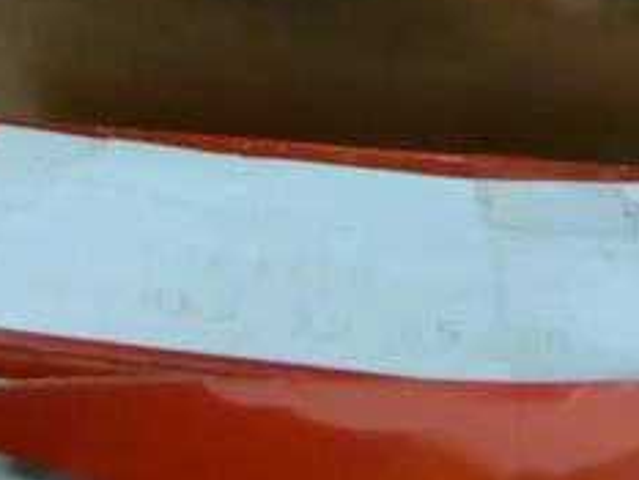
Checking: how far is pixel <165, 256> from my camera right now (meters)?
Maybe 0.061 m.
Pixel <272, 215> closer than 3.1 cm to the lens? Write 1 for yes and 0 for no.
0
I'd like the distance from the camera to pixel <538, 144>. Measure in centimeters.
Roughly 8.6 cm from the viewpoint.
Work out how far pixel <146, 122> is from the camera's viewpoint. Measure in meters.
Close to 0.083 m.
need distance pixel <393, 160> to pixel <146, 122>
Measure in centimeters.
The distance is about 2.7 cm.
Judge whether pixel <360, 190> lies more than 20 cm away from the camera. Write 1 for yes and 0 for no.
0
